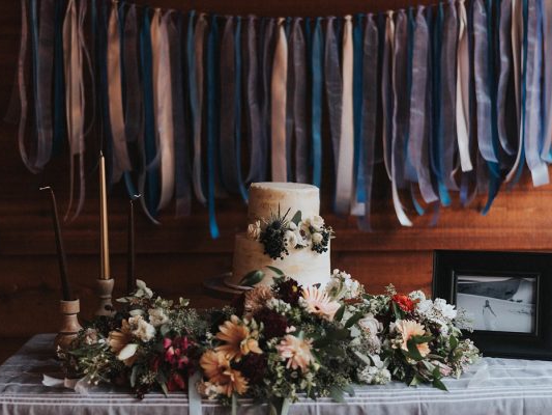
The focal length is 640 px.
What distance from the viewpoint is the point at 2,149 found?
4.85ft

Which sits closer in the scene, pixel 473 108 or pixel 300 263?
pixel 300 263

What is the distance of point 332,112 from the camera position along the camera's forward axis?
1438mm

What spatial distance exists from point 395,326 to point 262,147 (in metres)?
0.57

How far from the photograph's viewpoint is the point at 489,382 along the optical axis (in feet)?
3.33

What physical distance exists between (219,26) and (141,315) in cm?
73

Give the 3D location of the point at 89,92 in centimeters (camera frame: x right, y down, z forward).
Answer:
(-42, -26, 145)

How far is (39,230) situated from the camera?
4.92 feet

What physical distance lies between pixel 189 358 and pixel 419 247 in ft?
2.49

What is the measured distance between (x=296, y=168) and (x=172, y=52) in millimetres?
378

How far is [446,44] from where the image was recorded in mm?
1411

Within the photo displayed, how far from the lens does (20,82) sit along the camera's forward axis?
4.57ft

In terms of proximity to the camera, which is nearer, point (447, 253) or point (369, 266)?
point (447, 253)

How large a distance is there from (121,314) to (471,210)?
2.87ft

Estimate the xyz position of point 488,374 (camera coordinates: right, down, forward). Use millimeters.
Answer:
(344, 269, 1033)

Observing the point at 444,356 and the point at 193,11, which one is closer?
the point at 444,356

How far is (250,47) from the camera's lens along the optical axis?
56.1 inches

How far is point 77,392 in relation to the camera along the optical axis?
97cm

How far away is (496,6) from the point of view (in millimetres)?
1408

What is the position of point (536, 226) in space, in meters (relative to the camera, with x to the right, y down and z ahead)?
(0.62, 0.05, 1.52)

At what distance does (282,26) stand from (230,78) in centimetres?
17
